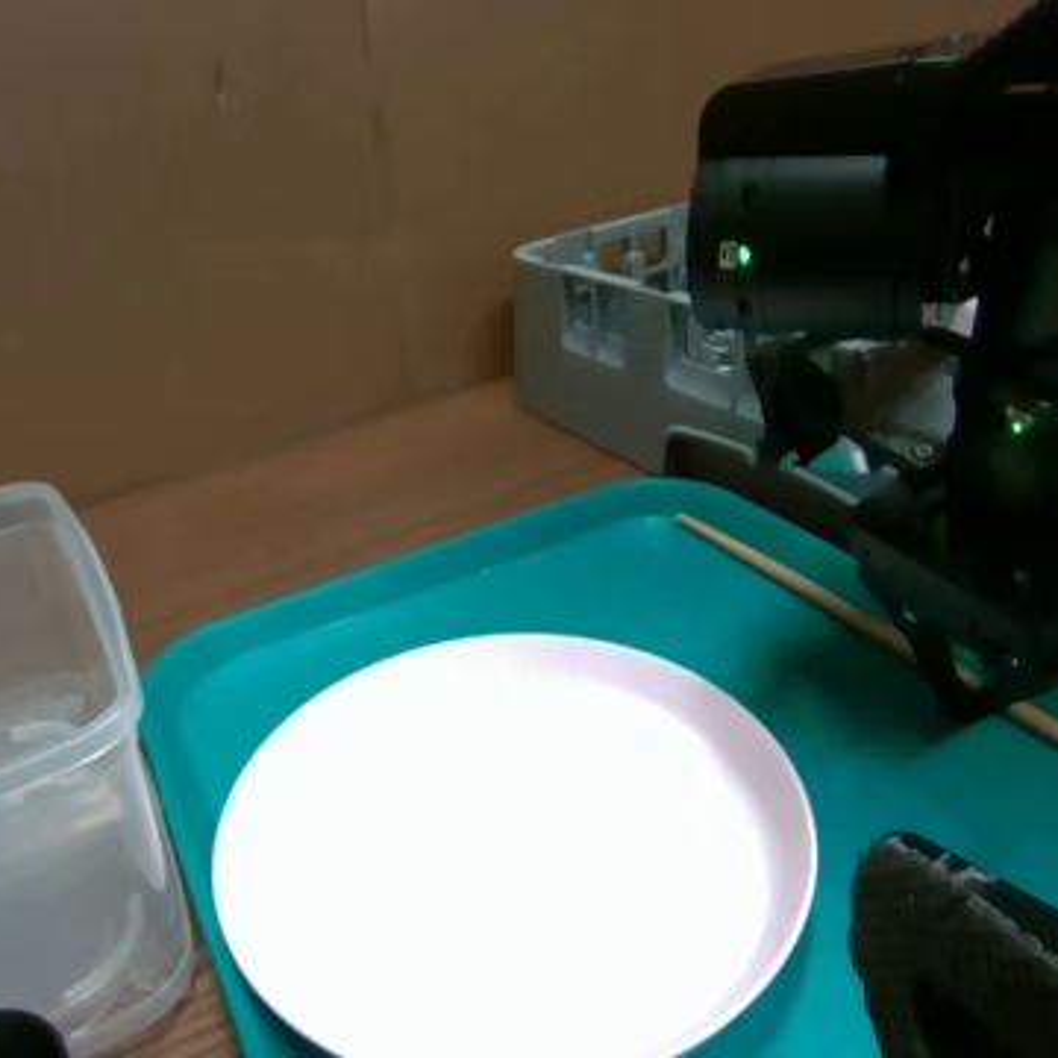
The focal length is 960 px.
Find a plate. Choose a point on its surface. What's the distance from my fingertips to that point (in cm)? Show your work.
Where the fingertips would meet: pixel (392, 870), depth ≈ 9.5 cm
Plate: pixel (512, 862), depth ≈ 30.8 cm
Ahead = object depth - fingertip depth = 30.8 - 9.5 = 21.3 cm
Right of the fingertips ≈ 3.7 cm
Down from the fingertips ≈ 7.3 cm
Straight-line distance = sqrt(ahead^2 + right^2 + down^2) = sqrt(21.3^2 + 3.7^2 + 7.3^2) = 22.8 cm
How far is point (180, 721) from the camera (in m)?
0.392
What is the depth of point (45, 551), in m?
0.367
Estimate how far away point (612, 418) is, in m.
0.569
